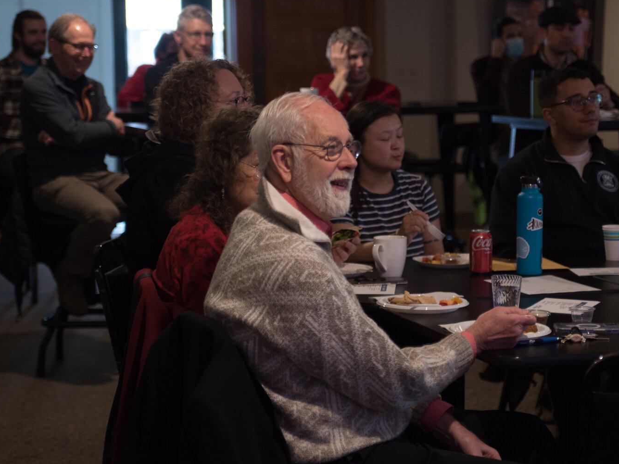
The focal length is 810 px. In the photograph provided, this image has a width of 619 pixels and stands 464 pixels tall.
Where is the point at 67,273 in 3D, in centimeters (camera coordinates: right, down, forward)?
(-109, 19, 368)

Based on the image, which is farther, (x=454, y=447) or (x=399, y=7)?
(x=399, y=7)

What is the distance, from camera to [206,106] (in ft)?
7.75

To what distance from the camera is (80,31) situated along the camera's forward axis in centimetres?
403

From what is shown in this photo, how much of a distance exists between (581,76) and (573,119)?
0.22 metres

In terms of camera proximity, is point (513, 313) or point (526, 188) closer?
point (513, 313)

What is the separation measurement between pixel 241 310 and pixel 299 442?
0.23 meters

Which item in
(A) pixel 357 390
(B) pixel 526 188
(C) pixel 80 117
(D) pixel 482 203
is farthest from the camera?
(D) pixel 482 203

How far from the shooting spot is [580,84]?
2886 mm

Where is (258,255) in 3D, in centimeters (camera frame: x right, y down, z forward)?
(-8, 4, 129)

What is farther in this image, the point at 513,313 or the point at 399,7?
the point at 399,7

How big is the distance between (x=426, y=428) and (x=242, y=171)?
68 cm

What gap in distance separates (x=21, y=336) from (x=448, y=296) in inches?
115

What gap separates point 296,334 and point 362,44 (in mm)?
3841

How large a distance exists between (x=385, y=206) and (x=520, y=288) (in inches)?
45.1

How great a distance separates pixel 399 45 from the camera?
7.42 metres

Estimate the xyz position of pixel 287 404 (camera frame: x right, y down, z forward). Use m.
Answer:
(-0.04, 0.28, 1.29)

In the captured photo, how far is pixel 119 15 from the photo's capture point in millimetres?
9454

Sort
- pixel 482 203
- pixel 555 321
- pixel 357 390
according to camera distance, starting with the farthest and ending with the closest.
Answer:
pixel 482 203
pixel 555 321
pixel 357 390

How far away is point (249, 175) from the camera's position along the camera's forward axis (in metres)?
1.80

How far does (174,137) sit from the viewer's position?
7.91 ft

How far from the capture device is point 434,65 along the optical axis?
296 inches

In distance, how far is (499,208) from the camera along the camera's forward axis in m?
2.74
